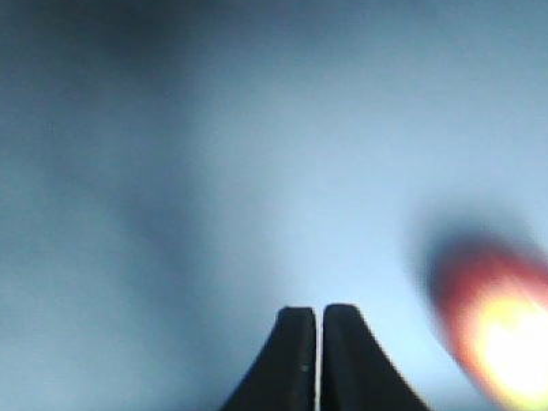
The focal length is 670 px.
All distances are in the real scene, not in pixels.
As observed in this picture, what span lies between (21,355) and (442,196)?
10.50 inches

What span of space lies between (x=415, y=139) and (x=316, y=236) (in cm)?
8.1

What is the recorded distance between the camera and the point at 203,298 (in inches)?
15.87

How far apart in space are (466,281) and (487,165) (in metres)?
0.08

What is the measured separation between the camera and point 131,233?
1.314ft

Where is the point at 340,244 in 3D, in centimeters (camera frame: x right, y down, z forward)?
(3.9, 2.3, 39.5)

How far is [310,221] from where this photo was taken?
15.50 inches

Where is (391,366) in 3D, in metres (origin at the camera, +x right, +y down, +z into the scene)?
(0.016, 0.022, 0.092)

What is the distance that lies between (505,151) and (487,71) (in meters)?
0.05

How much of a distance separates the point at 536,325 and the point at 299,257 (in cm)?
13.9

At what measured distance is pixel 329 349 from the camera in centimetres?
10.3

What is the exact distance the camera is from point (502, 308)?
0.32 m

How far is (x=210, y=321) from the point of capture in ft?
1.33

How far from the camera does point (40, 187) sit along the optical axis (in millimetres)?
400

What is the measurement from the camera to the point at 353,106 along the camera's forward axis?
0.38 meters

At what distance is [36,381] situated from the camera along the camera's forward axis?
41.6 centimetres

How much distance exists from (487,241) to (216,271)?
161 millimetres

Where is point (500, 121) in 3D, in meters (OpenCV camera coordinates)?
(0.131, -0.049, 0.381)
